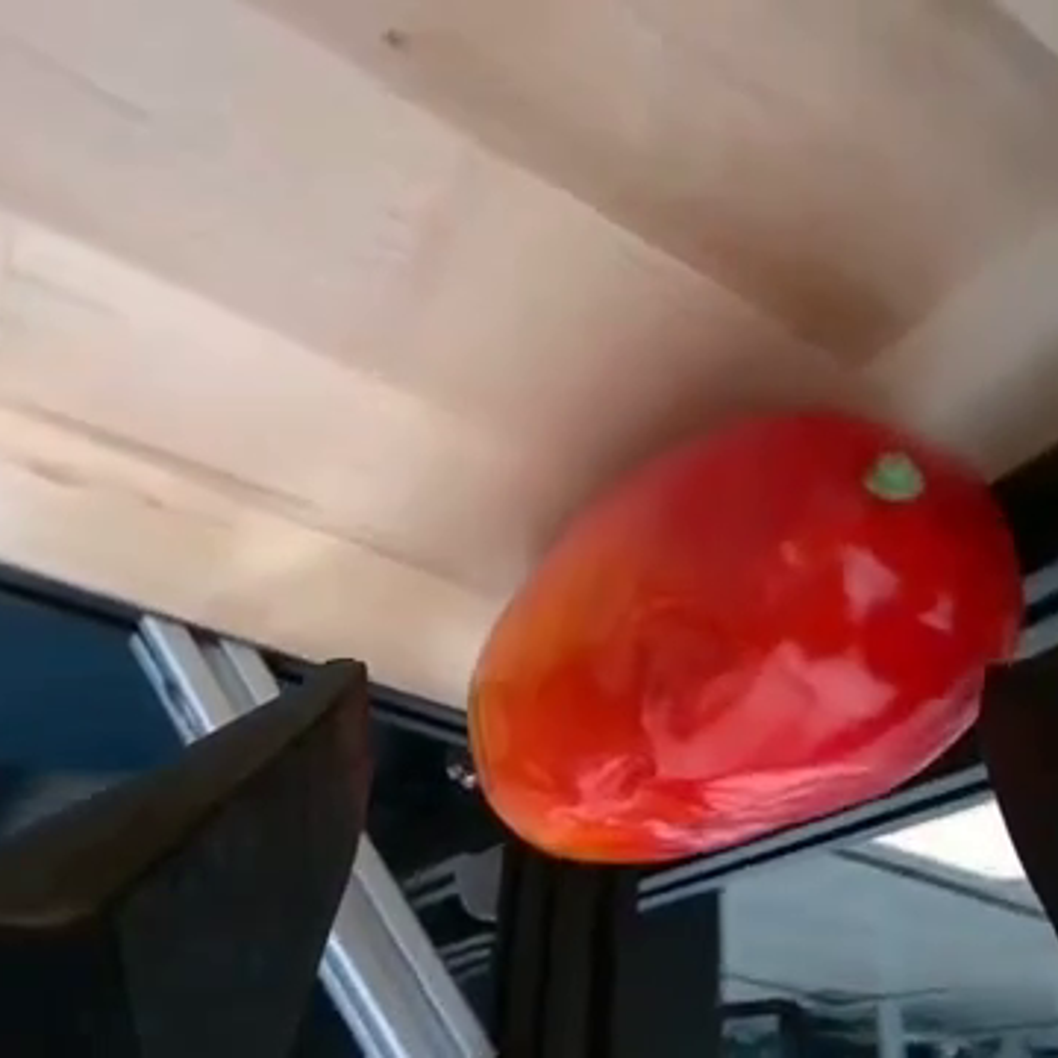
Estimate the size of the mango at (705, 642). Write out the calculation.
Real size ≈ 8.6 cm
Opposite edges: (472, 720), (1013, 540)
Size in pixels = √((1013 - 472)² + (720 - 540)²) = 570 px
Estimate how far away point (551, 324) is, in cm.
13.8
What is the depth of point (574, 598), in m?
0.14
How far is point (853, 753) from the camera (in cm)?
12.6
